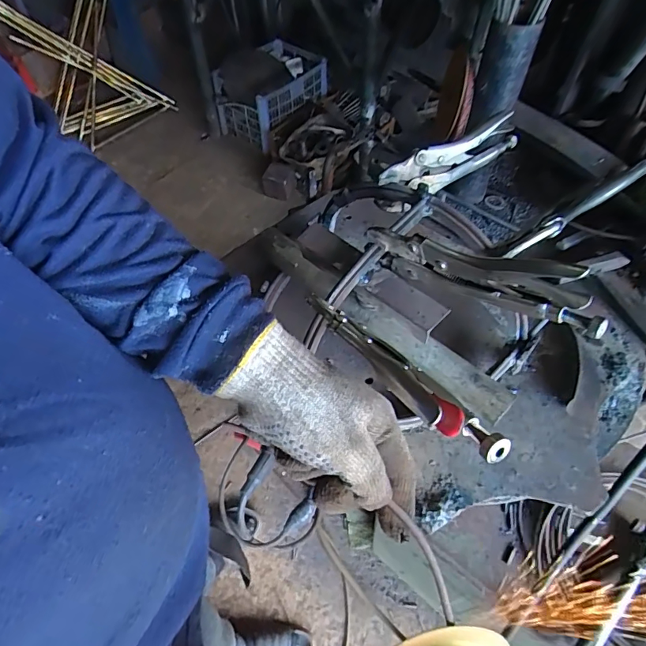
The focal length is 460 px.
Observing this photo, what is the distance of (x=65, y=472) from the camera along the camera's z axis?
0.199 m

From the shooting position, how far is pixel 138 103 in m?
2.156

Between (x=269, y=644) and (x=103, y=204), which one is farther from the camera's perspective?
(x=269, y=644)

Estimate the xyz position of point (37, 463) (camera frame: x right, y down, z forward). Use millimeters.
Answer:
(-117, 58, 188)

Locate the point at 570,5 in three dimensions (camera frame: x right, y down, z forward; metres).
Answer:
(0.420, -0.538, 0.769)

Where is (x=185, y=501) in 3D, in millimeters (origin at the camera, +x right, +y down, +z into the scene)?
(-88, 115, 297)

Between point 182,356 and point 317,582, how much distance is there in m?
0.988

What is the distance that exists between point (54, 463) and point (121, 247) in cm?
13.0

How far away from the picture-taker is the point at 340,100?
6.884 feet

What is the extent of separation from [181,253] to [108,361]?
0.256 feet

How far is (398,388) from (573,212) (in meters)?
0.275

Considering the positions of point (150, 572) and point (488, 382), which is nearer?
point (150, 572)

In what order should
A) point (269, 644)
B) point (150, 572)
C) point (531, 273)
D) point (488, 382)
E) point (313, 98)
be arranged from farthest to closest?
point (313, 98) > point (269, 644) > point (488, 382) > point (531, 273) > point (150, 572)

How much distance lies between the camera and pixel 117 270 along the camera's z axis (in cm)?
26.8

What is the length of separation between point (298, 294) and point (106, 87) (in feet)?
7.161

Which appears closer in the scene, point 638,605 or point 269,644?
point 638,605

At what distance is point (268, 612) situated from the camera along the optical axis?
104.2cm

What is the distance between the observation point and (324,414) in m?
0.270

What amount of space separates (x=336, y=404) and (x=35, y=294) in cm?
17.7

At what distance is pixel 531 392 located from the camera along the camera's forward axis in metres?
0.425

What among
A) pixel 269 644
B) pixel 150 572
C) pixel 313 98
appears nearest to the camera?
pixel 150 572

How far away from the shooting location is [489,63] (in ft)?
1.611

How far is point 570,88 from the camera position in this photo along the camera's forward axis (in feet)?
2.216
